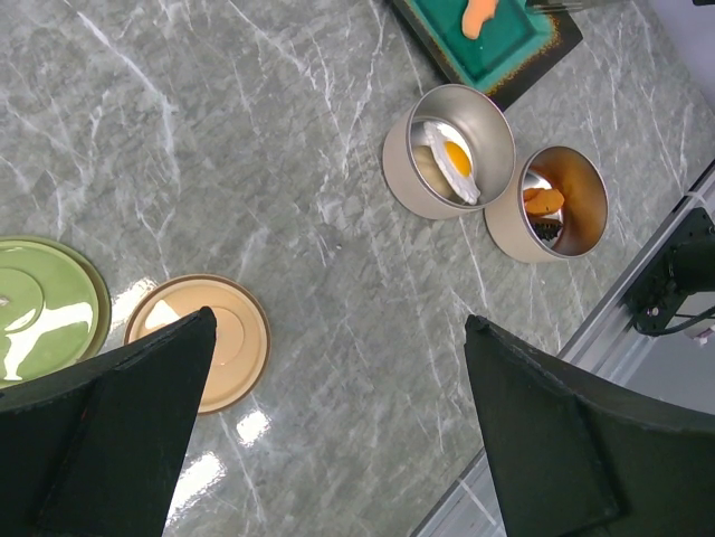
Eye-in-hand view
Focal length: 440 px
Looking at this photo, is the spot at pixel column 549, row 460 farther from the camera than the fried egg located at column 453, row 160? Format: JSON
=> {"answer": false}
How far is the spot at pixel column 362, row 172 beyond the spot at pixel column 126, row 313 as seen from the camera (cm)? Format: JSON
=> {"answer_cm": 8.2}
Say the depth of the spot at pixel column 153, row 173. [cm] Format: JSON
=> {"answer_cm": 35.9}
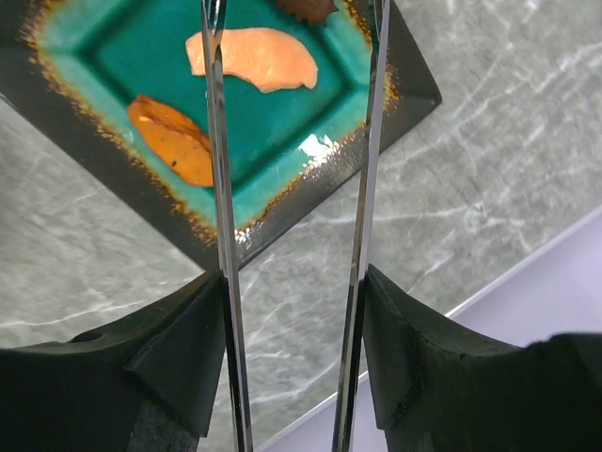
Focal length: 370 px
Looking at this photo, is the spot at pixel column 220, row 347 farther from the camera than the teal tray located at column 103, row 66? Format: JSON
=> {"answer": false}
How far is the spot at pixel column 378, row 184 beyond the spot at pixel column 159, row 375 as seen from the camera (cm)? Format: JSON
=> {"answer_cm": 21.9}
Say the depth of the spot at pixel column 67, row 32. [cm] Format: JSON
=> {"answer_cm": 20.1}
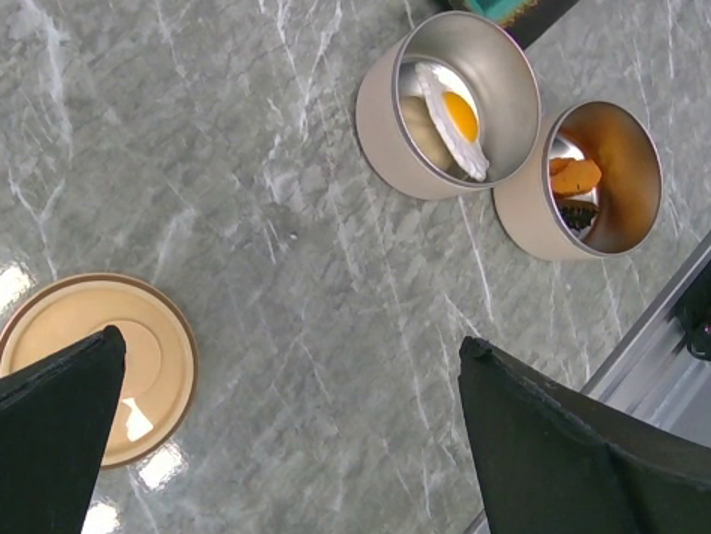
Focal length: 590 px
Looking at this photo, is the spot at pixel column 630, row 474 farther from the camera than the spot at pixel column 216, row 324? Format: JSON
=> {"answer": false}
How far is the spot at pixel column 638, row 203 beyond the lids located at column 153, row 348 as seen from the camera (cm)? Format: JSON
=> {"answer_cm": 13.6}
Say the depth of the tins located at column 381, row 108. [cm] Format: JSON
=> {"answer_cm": 37.9}
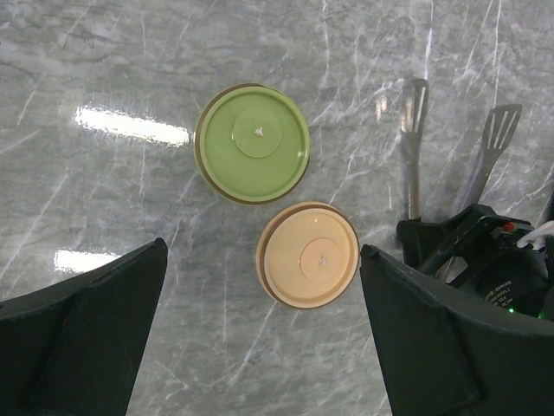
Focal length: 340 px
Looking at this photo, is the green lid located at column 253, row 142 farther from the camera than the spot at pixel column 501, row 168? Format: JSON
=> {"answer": false}
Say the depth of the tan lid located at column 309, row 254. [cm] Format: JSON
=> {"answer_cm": 35.0}
